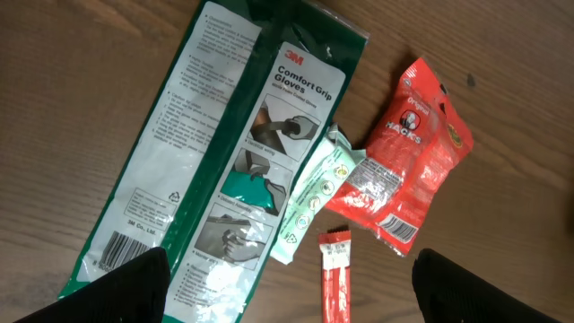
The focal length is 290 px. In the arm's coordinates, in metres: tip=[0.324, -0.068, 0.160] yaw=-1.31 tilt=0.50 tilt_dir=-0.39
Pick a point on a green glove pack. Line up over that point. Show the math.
Green glove pack: at (262, 68)
Where the gripper would land: (232, 193)
Offset right in the picture ≈ 0.025 m
Offset up in the picture ≈ 0.099 m
Picture right, in the arm's axes = (cos(yaw), sin(yaw)) = (cos(-1.31), sin(-1.31)) = (0.258, -0.966)
Picture up, in the arm's axes = (-sin(yaw), cos(yaw)) = (0.966, 0.258)
Move = offset right * picture right + offset up * picture up = 0.025 * (0.258, -0.966) + 0.099 * (0.966, 0.258) = (0.102, 0.001) m
Goal = tip + move = (0.324, -0.068) + (0.102, 0.001) = (0.426, -0.067) m
Length of the move = sqrt(0.102^2 + 0.001^2) = 0.102 m
Lined up already (within 0.02 m)? 0.102 >= 0.02, so no
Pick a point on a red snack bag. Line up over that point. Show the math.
Red snack bag: at (419, 144)
Where the gripper would land: (232, 193)
Offset right in the picture ≈ 0.165 m
Offset up in the picture ≈ 0.039 m
Picture right, in the arm's axes = (cos(yaw), sin(yaw)) = (cos(-1.31), sin(-1.31)) = (0.258, -0.966)
Picture up, in the arm's axes = (-sin(yaw), cos(yaw)) = (0.966, 0.258)
Move = offset right * picture right + offset up * picture up = 0.165 * (0.258, -0.966) + 0.039 * (0.966, 0.258) = (0.080, -0.149) m
Goal = tip + move = (0.324, -0.068) + (0.080, -0.149) = (0.404, -0.217) m
Length of the move = sqrt(0.080^2 + (-0.149)^2) = 0.169 m
Lined up already (within 0.02 m)? 0.169 >= 0.02, so no
